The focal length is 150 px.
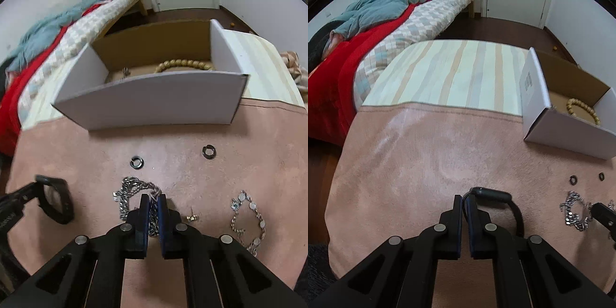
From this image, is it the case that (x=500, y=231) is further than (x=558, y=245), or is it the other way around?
(x=558, y=245)

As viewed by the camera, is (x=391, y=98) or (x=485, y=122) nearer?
(x=485, y=122)

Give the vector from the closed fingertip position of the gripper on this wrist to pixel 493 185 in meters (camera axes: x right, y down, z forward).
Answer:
(0.034, -0.006, 0.027)

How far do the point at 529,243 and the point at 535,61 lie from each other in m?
0.183

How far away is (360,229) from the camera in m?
0.137

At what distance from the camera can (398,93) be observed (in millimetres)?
210

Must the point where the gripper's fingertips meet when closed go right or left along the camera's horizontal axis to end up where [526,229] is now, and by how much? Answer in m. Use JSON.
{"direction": "right", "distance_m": 0.072}

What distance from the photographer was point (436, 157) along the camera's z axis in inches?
6.66

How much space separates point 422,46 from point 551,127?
0.326m

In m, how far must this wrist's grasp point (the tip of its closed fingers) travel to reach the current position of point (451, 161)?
0.052

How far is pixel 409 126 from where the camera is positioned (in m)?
0.186

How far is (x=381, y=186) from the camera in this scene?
15.8cm

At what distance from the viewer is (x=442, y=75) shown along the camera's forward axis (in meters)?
0.221

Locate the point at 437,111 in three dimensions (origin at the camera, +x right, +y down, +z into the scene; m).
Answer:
(-0.034, -0.058, 0.192)

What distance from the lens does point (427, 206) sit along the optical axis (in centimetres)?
14.9

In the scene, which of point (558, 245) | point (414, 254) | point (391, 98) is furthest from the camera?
point (391, 98)

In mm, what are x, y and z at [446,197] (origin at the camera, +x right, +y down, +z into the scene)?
(-17, 48, 152)

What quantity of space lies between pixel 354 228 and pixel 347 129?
11.29 inches

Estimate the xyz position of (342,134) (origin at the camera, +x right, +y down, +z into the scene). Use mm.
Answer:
(-371, -66, 335)

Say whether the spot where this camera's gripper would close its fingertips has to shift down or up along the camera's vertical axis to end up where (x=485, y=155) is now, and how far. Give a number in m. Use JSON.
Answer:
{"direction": "up", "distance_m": 0.040}

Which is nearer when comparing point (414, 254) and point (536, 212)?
point (414, 254)

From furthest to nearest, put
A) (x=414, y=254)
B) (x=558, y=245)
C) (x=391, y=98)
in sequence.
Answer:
(x=391, y=98)
(x=558, y=245)
(x=414, y=254)

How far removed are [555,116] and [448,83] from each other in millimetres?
165

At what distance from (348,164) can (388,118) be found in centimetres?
9.5

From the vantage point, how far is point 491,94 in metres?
0.201

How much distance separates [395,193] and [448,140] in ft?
0.297

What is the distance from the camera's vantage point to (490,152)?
0.556 ft
